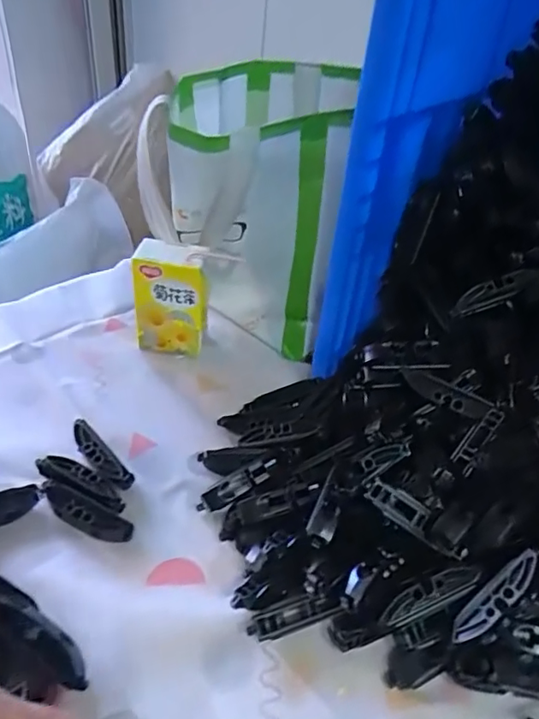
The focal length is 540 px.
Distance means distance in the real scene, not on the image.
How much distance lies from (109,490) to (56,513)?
4.1 centimetres

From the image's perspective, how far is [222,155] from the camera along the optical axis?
17.76 inches

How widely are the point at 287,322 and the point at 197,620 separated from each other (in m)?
0.298

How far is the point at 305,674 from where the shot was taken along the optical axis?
1.112ft

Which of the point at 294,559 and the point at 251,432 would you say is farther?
the point at 251,432

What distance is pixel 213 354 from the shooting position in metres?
0.568

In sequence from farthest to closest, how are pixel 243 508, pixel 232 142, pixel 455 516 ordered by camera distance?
pixel 232 142 → pixel 243 508 → pixel 455 516

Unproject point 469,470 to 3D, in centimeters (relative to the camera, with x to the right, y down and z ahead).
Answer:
(13.8, 7.7, 37.7)

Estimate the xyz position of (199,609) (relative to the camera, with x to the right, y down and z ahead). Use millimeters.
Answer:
(-46, 165, 360)

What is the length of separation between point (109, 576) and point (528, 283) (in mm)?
378

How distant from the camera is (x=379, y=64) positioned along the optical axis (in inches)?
13.16

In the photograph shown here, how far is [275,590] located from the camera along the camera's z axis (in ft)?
1.163

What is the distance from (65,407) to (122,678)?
0.241 metres

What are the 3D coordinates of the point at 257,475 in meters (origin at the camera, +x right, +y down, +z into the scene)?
(-0.010, 0.090, 0.425)

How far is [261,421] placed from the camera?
46.3 centimetres

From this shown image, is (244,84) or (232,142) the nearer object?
(232,142)

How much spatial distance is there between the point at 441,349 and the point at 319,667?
0.243 meters

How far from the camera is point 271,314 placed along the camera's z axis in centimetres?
57.1

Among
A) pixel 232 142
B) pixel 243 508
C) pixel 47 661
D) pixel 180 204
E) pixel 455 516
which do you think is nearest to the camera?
pixel 47 661

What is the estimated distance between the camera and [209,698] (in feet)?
1.064

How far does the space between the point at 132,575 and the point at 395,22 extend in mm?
391

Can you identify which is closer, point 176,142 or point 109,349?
point 176,142

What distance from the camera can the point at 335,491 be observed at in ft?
1.268
